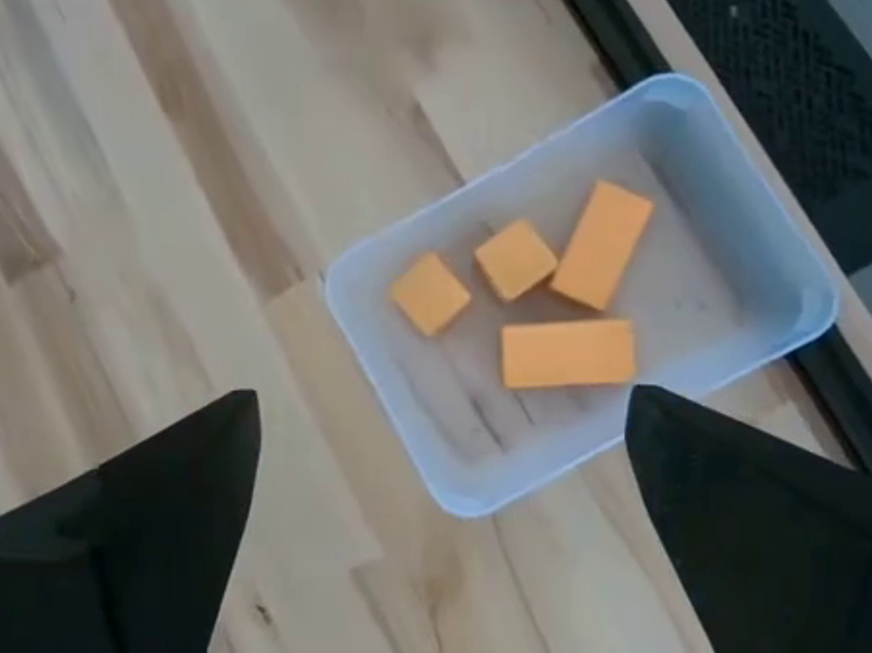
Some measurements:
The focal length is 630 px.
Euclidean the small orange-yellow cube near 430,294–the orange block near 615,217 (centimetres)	10.0
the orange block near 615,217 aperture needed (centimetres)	2.9
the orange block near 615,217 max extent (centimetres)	6.1
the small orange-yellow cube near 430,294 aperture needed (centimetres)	3.0
